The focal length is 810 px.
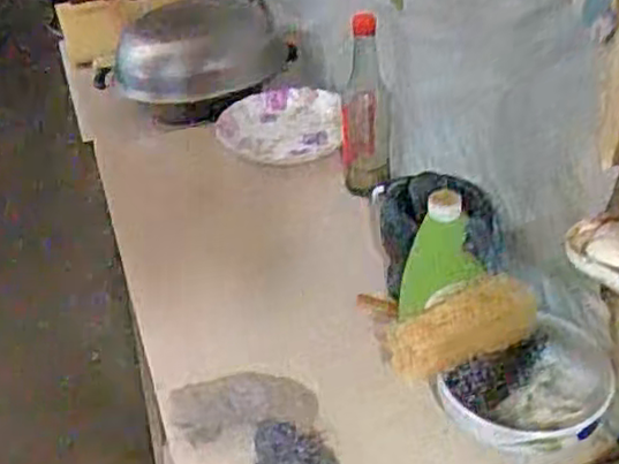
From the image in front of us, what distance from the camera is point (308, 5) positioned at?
134.7 centimetres

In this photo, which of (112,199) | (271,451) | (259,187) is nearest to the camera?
(271,451)

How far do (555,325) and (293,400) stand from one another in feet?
0.84

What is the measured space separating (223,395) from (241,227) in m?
0.48

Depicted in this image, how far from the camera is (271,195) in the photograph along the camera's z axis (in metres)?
1.20

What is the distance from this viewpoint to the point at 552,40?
686mm

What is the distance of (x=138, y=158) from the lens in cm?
127.9

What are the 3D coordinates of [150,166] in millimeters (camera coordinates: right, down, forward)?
(-249, -103, 1274)

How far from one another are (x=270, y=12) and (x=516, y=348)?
0.85m

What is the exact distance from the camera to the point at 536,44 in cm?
70.9

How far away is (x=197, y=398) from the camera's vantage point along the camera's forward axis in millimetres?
803

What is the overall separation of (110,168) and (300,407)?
0.69m

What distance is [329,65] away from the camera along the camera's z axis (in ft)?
4.23

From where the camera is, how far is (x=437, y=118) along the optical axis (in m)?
0.96

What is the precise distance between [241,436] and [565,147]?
0.39 metres

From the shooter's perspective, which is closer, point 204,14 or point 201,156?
point 201,156

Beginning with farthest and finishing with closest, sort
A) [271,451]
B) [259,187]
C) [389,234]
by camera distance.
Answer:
1. [259,187]
2. [389,234]
3. [271,451]

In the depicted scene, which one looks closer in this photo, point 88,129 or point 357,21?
point 357,21

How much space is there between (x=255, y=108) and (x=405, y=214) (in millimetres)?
455

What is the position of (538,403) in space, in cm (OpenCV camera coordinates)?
(21.3, 15.9, 76.1)

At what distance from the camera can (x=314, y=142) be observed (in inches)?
46.79

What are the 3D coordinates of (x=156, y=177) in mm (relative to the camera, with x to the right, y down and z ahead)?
(-240, -85, 1277)

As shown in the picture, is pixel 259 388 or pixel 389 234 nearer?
pixel 259 388
